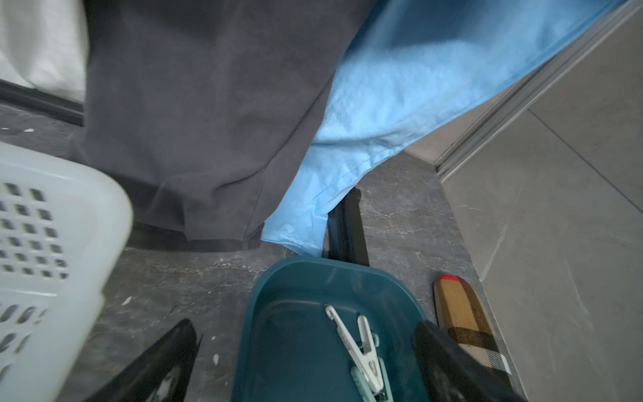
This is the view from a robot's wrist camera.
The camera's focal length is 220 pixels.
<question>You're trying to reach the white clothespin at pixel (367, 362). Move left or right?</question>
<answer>right</answer>
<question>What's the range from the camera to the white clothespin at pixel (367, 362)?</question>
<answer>8.3in</answer>
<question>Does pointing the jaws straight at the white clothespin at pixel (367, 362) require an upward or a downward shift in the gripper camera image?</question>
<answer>down</answer>
